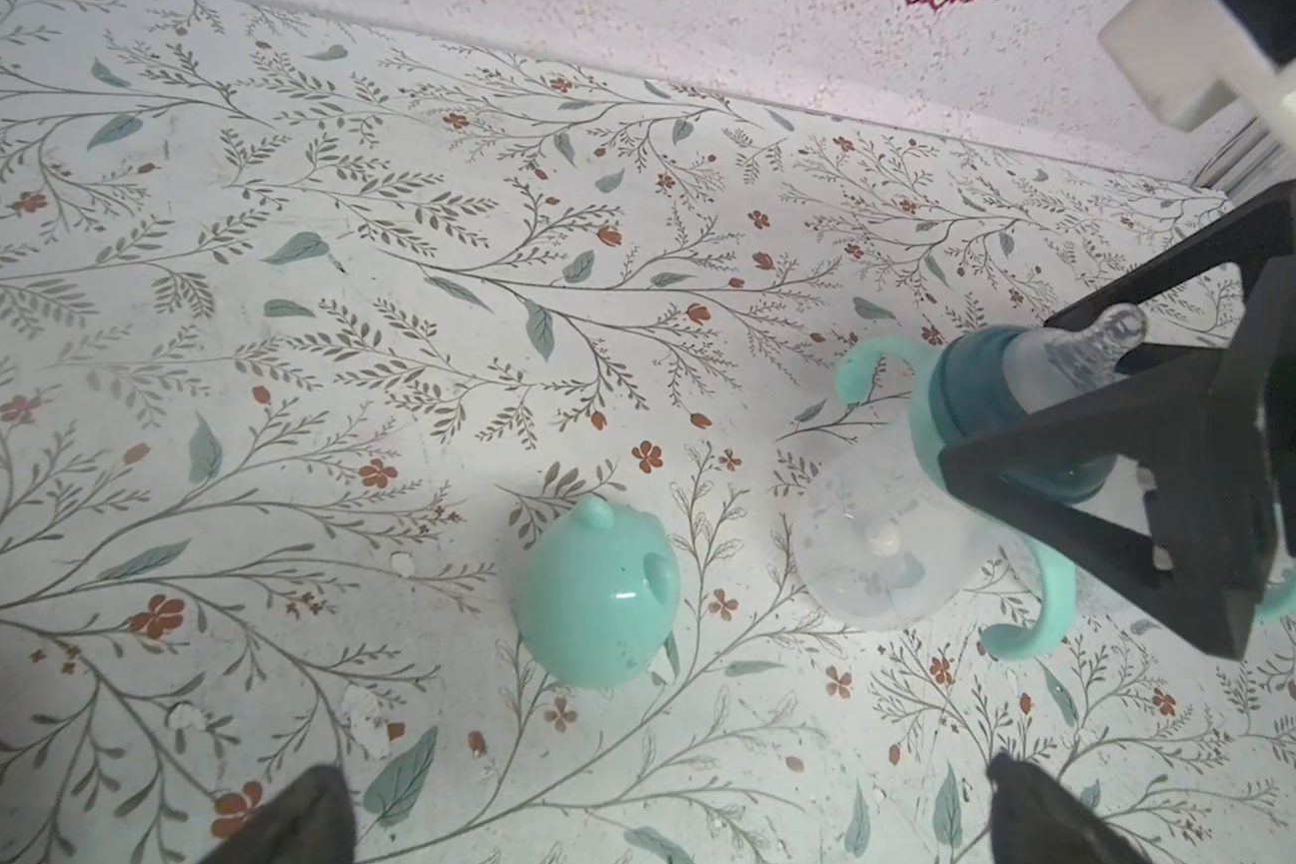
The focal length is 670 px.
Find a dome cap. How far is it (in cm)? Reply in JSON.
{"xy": [596, 592], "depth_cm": 24.5}
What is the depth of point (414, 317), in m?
0.342
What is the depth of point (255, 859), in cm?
7.4
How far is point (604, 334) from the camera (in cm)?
37.2
